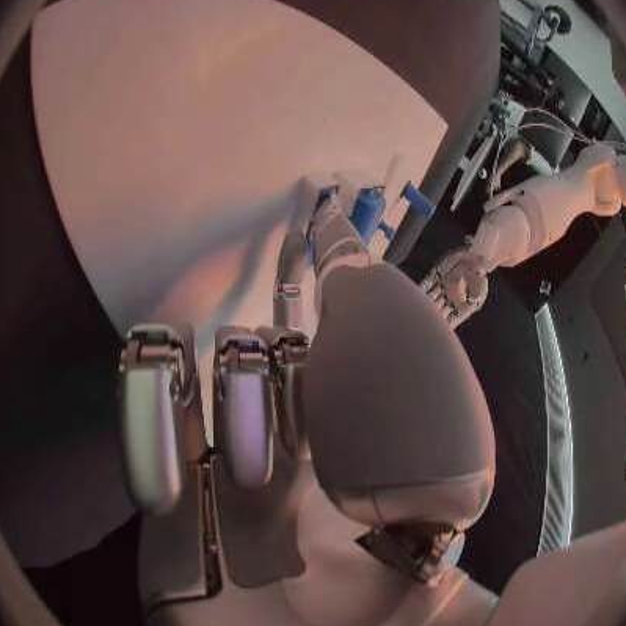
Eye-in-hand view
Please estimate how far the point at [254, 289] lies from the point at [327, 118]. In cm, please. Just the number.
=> 10.3
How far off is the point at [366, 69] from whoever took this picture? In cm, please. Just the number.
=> 9.3
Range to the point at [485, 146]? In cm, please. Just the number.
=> 105.3
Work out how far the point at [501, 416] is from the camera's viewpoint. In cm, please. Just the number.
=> 112.1
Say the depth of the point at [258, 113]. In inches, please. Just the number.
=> 2.9
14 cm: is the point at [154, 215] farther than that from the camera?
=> no
